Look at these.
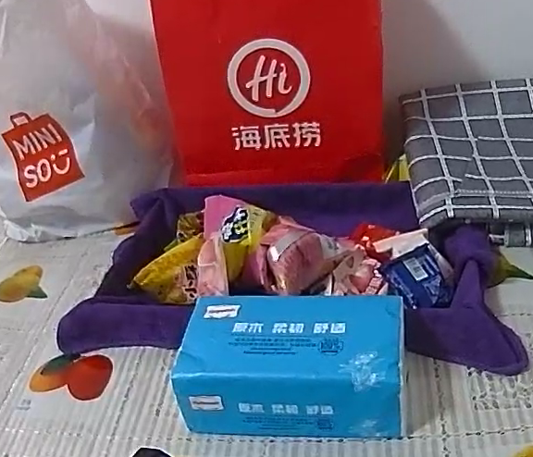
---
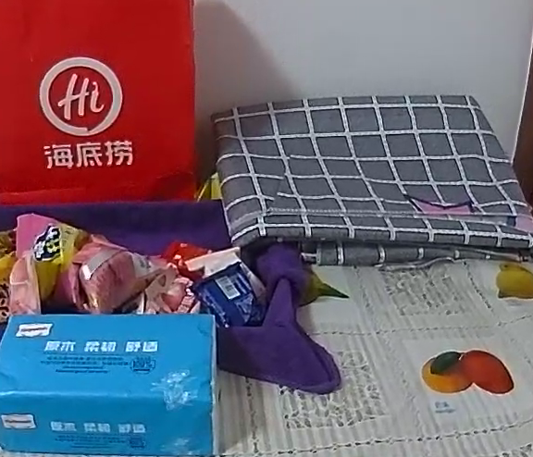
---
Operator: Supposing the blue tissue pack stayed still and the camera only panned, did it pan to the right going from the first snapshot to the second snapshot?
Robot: Yes
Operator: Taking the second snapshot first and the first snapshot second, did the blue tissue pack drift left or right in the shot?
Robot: Right
